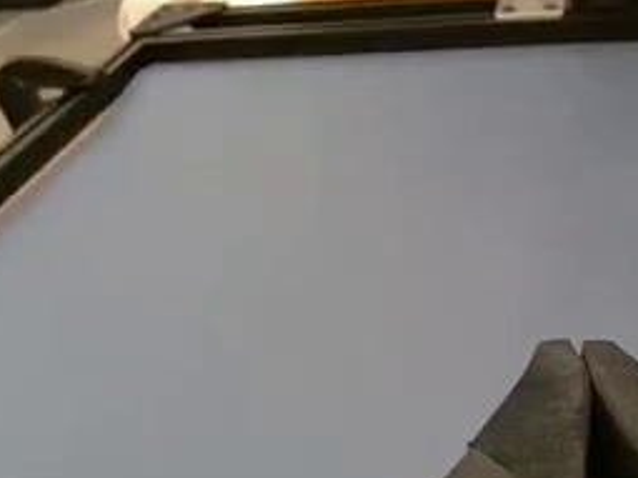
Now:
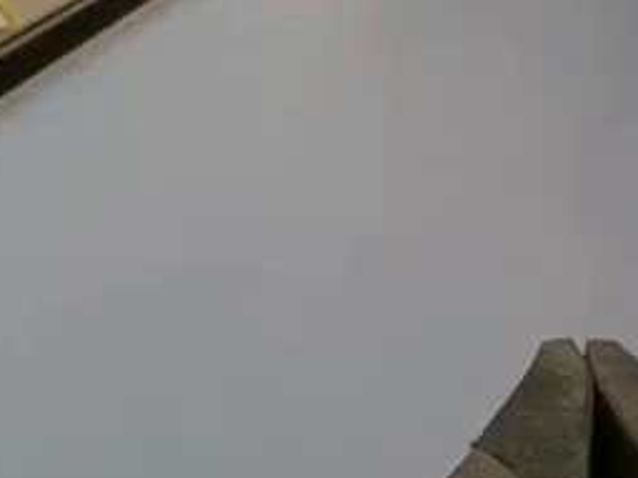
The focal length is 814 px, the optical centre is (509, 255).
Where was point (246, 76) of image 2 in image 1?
[141, 262]
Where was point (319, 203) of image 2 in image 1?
[205, 446]
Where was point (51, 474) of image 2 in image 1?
out of view
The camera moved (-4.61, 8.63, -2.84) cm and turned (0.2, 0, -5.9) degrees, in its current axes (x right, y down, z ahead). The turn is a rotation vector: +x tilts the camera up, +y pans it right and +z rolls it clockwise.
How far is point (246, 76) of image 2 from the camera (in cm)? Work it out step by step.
Match in image 1: (141, 262)
Lens distortion: small
Without the rotation = (141, 262) rotated by (-0.2, 0, 5.9) degrees = (142, 227)
Shift in y = 227 − 76 = 151 px
Pixels from centre = 227 − 255 = -28 px
Depth = (focal length × move down − pixels from centre × move ahead) / shift = (814 × 8.63 − (-28) × (-2.84)) / 151 = (7024.82 − 79.52) / 151 = 6945.3 / 151 = 46.0 cm
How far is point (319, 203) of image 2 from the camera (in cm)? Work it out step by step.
Match in image 1: (205, 446)
Lens distortion: small
Without the rotation = (205, 446) rotated by (-0.2, 0, 5.9) degrees = (187, 417)
Shift in y = 417 − 203 = 214 px
Pixels from centre = 417 − 255 = 162 px
Depth = (focal length × move down − pixels from centre × move ahead) / shift = (814 × 8.63 − 162 × (-2.84)) / 214 = (7024.82 − (-460.08)) / 214 = 7484.9 / 214 = 35.0 cm
